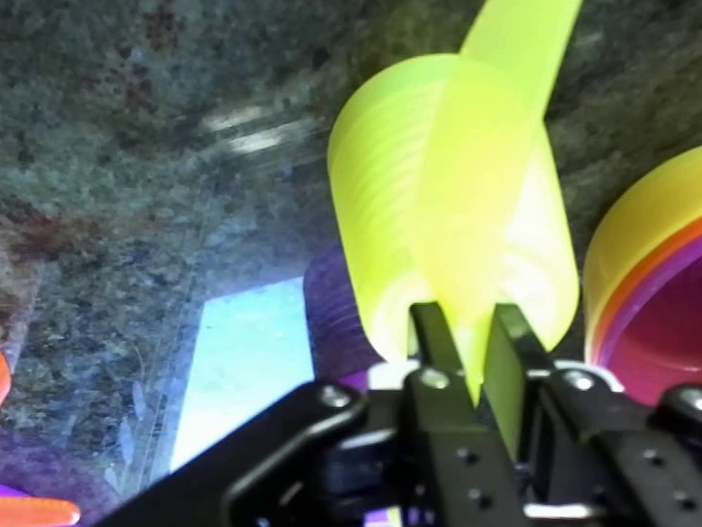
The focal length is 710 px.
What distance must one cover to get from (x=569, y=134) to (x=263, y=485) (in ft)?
0.618

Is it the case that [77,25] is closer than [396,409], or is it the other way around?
[396,409]

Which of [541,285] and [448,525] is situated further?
[541,285]

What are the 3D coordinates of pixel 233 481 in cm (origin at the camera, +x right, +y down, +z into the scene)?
(-1.6, 3.0, 9.8)

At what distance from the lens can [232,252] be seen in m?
0.274

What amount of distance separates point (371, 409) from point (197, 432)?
237mm

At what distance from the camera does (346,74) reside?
23.1 centimetres

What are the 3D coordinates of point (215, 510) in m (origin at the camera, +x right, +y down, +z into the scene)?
(-0.018, 0.032, 0.092)

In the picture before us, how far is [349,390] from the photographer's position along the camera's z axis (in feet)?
0.400

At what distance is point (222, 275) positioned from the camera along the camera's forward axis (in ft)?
0.923

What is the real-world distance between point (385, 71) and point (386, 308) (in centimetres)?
8.4

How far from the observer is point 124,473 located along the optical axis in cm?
35.9

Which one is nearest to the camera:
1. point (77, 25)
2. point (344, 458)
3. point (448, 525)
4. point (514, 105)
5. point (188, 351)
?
point (448, 525)

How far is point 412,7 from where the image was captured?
21.9 cm

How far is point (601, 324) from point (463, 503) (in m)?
0.154

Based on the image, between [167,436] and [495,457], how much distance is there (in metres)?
0.274

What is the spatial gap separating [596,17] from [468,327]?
0.391 feet

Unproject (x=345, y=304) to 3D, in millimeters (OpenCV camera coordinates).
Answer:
(-2, 17, 293)

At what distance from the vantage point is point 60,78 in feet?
0.752

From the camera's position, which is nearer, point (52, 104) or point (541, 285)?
point (541, 285)

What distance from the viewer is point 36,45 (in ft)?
0.729

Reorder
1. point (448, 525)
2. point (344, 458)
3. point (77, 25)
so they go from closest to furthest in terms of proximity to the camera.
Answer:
1. point (448, 525)
2. point (344, 458)
3. point (77, 25)

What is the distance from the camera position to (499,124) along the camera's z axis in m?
0.154
